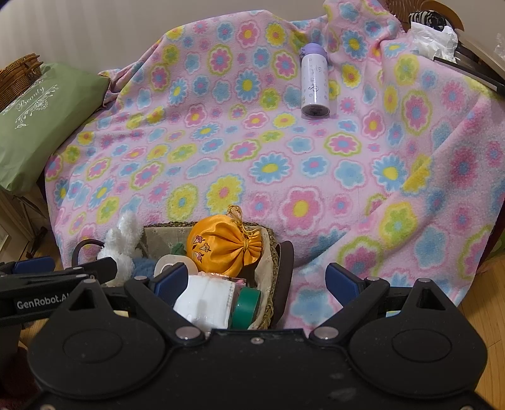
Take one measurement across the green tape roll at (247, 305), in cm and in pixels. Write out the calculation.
True size ~ 2.2 cm
Edges: (233, 306), (257, 313)
Size in the image = sqrt((257 - 233)**2 + (313 - 306)**2) = 25 px
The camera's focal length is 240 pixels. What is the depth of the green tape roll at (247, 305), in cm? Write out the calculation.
Distance = focal length * true size / size in the image = 240 * 2.2 / 25 = 21.1 cm
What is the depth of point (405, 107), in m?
0.295
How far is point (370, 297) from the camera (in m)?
0.069
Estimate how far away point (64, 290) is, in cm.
9.3
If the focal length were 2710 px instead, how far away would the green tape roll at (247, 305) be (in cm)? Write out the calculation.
Distance = focal length * true size / size in the image = 2710 * 2.2 / 25 = 238.5 cm
